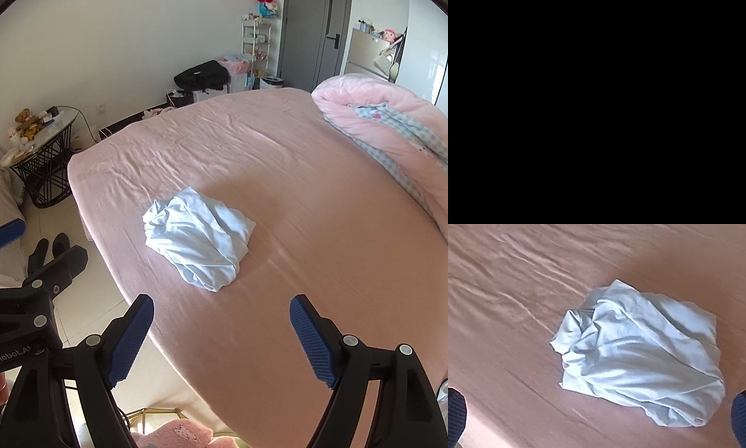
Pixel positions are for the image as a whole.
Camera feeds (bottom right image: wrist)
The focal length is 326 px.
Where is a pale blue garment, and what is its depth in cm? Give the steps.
Pixel: (639, 358)
Opposite edges: (562, 320), (723, 383)
Size in the image = √((723 - 562)² + (383 - 320)²) = 173 px
True size ≈ 20.3 cm
Distance = focal length × true size / size in the image = 326 × 20.3 / 173 = 38.3 cm
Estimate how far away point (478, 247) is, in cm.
55.7
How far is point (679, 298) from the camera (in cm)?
48.5
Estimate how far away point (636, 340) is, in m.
0.364
